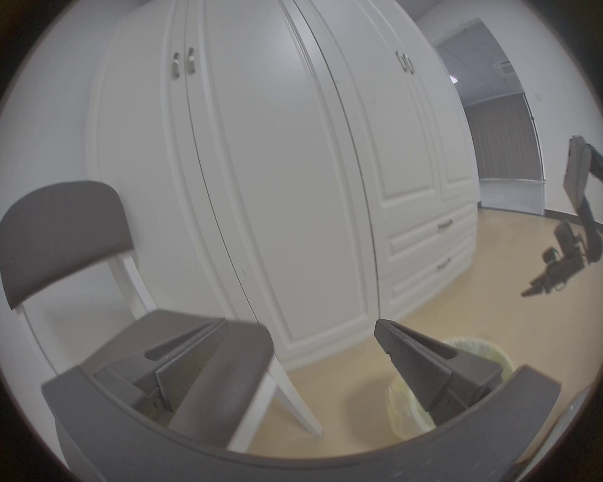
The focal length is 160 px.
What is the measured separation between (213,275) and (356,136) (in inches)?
21.30

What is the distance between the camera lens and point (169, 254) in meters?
0.343

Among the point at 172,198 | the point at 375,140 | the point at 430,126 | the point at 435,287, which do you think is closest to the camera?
the point at 172,198

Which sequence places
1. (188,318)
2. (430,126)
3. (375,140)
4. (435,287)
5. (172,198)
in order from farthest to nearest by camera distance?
(435,287)
(430,126)
(375,140)
(172,198)
(188,318)

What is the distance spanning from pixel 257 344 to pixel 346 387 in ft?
1.539

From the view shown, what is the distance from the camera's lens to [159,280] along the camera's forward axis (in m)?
0.347

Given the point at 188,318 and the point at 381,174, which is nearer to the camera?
the point at 188,318

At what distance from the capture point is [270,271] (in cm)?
41.6

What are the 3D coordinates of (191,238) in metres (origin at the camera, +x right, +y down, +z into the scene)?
(-0.267, -0.007, 0.352)

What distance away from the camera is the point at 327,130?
1.233 ft

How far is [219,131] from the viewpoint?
0.317m

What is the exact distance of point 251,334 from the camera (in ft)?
0.595

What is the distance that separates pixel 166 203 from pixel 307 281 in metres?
0.420

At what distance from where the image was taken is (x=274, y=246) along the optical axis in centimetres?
40.5

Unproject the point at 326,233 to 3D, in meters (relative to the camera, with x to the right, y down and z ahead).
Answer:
(0.069, -0.023, 0.432)

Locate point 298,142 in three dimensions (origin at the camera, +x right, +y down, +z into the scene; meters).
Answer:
(-0.005, -0.246, 0.367)

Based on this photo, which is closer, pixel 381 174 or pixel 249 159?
pixel 249 159

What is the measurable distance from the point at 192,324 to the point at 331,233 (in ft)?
1.236

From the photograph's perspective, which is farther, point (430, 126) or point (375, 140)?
point (430, 126)

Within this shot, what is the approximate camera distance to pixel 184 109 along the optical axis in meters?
0.279

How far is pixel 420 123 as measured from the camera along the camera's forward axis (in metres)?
0.438

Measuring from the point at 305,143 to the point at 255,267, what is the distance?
0.340 m
